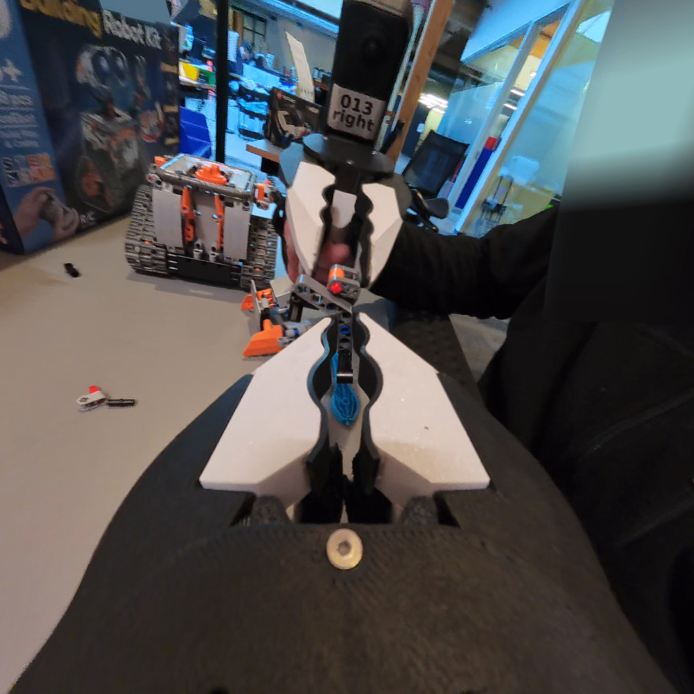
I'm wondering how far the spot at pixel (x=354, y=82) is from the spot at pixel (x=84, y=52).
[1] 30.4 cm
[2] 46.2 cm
1

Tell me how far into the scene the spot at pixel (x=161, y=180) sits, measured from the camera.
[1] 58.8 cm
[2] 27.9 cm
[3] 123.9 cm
2

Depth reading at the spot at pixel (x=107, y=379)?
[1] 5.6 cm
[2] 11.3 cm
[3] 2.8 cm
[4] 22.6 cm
4

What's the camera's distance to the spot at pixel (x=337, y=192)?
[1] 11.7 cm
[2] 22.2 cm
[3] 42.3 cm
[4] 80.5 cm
2

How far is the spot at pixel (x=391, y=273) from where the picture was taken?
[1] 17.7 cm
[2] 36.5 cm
2

